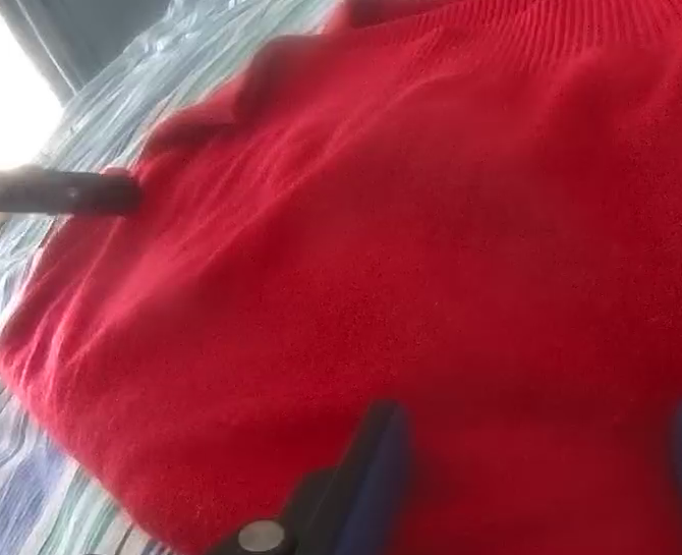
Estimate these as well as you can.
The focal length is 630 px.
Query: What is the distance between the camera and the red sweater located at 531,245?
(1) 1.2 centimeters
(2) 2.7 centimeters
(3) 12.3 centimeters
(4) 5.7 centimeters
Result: 3
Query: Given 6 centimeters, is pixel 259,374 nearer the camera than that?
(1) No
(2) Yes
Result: 1
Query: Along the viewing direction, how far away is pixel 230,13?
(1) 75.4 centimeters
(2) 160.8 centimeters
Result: 1
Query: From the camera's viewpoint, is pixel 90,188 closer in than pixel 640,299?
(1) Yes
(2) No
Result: 2
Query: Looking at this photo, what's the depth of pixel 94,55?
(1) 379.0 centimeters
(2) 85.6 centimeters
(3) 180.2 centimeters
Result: 3
